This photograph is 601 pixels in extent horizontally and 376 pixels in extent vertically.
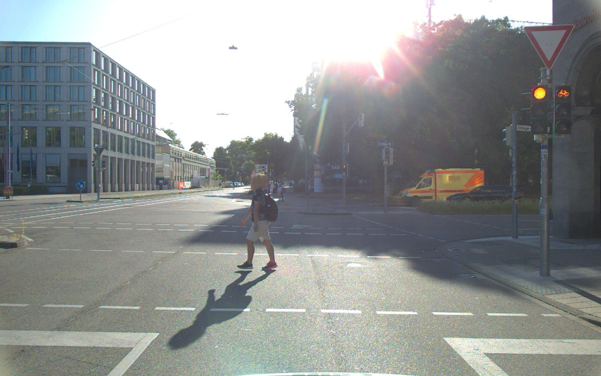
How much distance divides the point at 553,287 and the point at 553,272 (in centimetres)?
117

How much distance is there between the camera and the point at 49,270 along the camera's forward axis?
879 centimetres

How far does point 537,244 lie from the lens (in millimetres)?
12571

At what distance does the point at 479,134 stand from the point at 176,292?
4059 cm

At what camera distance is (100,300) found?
22.2 feet

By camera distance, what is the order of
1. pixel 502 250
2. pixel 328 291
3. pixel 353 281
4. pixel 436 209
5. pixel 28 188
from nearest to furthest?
pixel 328 291, pixel 353 281, pixel 502 250, pixel 436 209, pixel 28 188

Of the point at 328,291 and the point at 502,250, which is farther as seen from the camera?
the point at 502,250

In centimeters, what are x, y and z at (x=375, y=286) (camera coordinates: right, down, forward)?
(113, 155, 812)

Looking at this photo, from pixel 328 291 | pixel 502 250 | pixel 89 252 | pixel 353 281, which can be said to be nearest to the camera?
pixel 328 291

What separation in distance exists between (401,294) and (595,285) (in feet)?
10.1

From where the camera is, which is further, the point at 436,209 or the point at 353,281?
the point at 436,209

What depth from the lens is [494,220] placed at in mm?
21222

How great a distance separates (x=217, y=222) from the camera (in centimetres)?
1954

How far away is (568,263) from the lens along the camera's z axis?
9.77 m

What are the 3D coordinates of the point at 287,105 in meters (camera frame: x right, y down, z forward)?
(-1.81, -7.86, 52.36)

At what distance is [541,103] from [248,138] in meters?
71.7

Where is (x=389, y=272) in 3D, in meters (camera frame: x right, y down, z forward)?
(1.58, 1.55, 9.45)

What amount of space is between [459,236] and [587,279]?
7673 mm

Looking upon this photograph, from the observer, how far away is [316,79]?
51467mm

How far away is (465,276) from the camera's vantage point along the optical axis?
9181 mm

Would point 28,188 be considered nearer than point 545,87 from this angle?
No

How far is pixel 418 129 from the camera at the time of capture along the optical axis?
137 feet

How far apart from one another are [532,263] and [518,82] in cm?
3796
